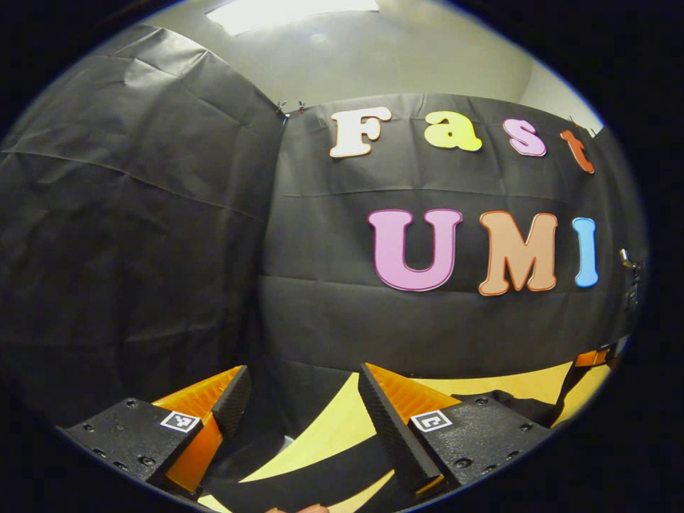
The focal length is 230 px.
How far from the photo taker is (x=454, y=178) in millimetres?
688

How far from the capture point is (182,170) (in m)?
0.428

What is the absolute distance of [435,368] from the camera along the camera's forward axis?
2.077ft

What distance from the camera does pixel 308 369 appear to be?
74.4 centimetres

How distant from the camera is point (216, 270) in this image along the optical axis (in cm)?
56.6

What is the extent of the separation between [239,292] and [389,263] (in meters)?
0.504

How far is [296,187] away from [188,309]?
69.2cm

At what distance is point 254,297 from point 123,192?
670 millimetres

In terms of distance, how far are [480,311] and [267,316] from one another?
775 millimetres

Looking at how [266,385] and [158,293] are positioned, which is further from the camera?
[266,385]

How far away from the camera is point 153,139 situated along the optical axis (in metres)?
0.316

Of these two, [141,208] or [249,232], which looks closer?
[141,208]

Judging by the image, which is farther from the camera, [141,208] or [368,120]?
[368,120]

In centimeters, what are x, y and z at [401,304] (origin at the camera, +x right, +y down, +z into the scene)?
(19.6, 17.4, 69.9)

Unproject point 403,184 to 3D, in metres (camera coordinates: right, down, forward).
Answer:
(0.230, -0.293, 0.759)

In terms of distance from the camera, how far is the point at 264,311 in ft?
2.709

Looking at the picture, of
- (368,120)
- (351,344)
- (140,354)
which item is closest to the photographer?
(140,354)

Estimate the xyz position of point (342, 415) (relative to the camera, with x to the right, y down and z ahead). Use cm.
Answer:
(2.1, 42.7, 41.4)

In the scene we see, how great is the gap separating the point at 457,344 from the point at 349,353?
37.6cm

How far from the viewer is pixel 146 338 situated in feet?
1.001

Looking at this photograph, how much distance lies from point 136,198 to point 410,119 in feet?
3.310

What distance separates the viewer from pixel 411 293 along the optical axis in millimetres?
694

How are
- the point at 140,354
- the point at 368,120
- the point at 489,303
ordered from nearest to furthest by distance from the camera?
1. the point at 140,354
2. the point at 489,303
3. the point at 368,120
